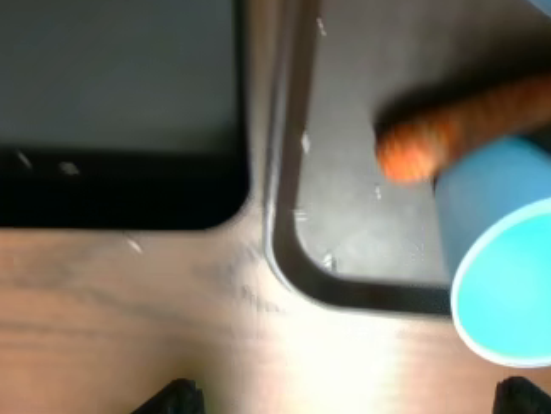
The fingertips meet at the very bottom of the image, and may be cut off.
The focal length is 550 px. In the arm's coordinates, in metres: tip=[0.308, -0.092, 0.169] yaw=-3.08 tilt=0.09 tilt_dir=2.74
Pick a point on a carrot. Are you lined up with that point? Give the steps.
Carrot: at (426, 142)
Spot straight below the gripper: (311, 97)
Error right in the picture ≈ 0.048 m
Error up in the picture ≈ -0.013 m
Picture right, in the arm's axes = (cos(yaw), sin(yaw)) = (cos(-3.08), sin(-3.08)) = (-0.998, -0.062)
Picture up, in the arm's axes = (-sin(yaw), cos(yaw)) = (0.062, -0.998)
Move = error right × picture right + error up × picture up = 0.048 × (-0.998, -0.062) + (-0.013) × (0.062, -0.998) = (-0.049, 0.010) m
Goal = tip + move = (0.308, -0.092) + (-0.049, 0.010) = (0.259, -0.082) m
Distance to move = √((-0.049)² + 0.010²) = 0.050 m
Lined up (within 0.02 m)? 0.050 ≥ 0.02, so no
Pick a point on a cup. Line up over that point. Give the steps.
Cup: at (541, 242)
Spot straight below the gripper: (311, 97)
Error right in the picture ≈ 0.104 m
Error up in the picture ≈ -0.057 m
Picture right, in the arm's axes = (cos(yaw), sin(yaw)) = (cos(-3.08), sin(-3.08)) = (-0.998, -0.062)
Picture up, in the arm's axes = (-sin(yaw), cos(yaw)) = (0.062, -0.998)
Move = error right × picture right + error up × picture up = 0.104 × (-0.998, -0.062) + (-0.057) × (0.062, -0.998) = (-0.107, 0.050) m
Goal = tip + move = (0.308, -0.092) + (-0.107, 0.050) = (0.201, -0.042) m
Distance to move = √((-0.107)² + 0.050²) = 0.118 m
Lined up before the move (within 0.02 m)? 0.118 ≥ 0.02, so no
